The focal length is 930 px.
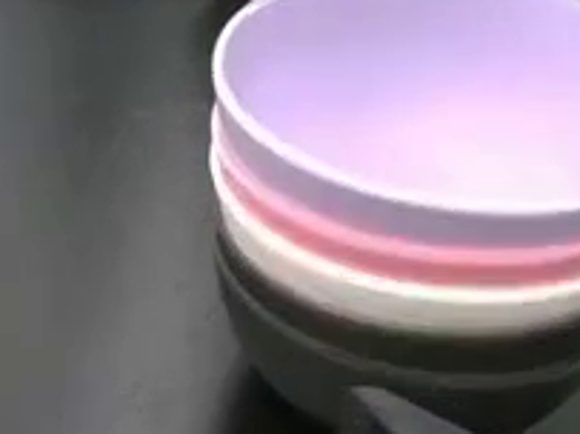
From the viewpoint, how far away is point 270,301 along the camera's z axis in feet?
0.99

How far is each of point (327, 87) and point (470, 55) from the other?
5.3 centimetres

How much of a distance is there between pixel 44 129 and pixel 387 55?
24.6 centimetres

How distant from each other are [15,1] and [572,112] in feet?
1.55

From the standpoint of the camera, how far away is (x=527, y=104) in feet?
1.23

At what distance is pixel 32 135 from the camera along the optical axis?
0.54 m

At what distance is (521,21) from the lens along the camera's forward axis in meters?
0.36

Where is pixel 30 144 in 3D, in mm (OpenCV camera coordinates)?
(-153, -44, 533)

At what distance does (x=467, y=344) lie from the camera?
11.64 inches

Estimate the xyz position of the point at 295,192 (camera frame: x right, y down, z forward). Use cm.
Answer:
(0.0, -0.7, 27.6)

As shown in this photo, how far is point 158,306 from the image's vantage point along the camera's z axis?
0.43 m

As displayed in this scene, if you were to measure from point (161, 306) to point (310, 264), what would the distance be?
0.16 m

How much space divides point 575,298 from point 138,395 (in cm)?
17.4

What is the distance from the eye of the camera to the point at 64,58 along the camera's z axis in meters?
0.62

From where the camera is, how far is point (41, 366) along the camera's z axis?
15.27 inches

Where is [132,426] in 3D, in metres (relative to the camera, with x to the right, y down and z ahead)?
(-0.063, 0.085, 0.367)

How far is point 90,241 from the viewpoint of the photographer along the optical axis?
0.46 m
